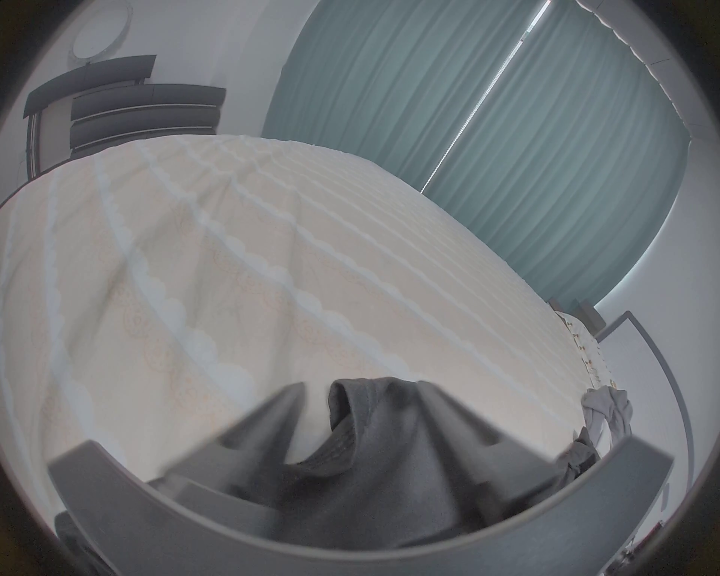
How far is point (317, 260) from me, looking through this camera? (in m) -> 0.180 meters.
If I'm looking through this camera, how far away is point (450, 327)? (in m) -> 0.209 meters.
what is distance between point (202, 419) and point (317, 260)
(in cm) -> 14.9 centimeters.
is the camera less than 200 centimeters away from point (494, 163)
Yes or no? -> Yes.
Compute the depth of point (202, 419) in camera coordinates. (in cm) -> 6.4 centimeters.
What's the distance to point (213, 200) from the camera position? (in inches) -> 6.5 inches.
